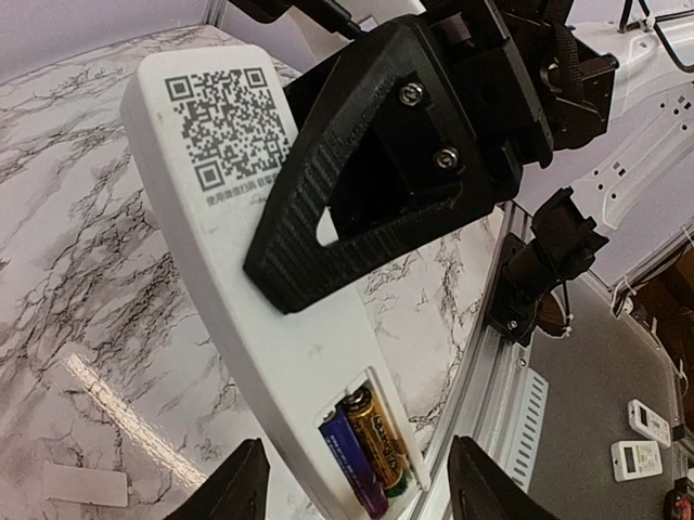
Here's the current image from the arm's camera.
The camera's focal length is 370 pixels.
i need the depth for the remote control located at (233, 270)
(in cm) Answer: 6.9 centimeters
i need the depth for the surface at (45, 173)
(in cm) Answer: 27.7 centimeters
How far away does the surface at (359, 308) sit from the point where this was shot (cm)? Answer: 9.4 centimeters
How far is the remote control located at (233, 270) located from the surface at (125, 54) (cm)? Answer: 61.7 centimeters
